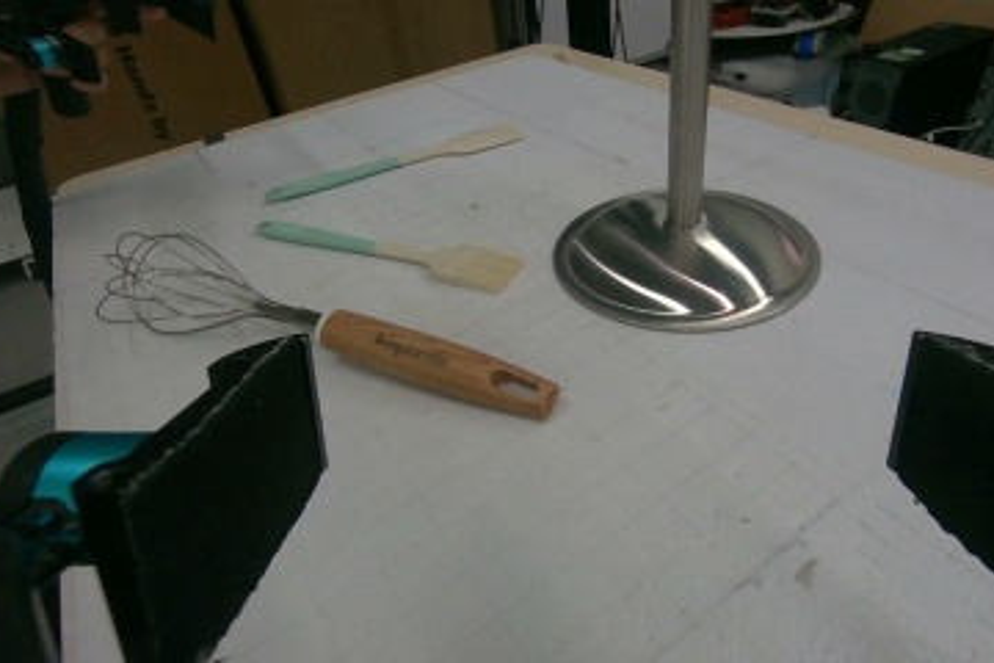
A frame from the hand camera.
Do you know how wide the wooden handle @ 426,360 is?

2 centimetres

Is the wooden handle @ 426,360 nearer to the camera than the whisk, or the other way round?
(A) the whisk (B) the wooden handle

(B)

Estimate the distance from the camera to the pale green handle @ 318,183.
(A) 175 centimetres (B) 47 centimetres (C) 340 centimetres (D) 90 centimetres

(B)

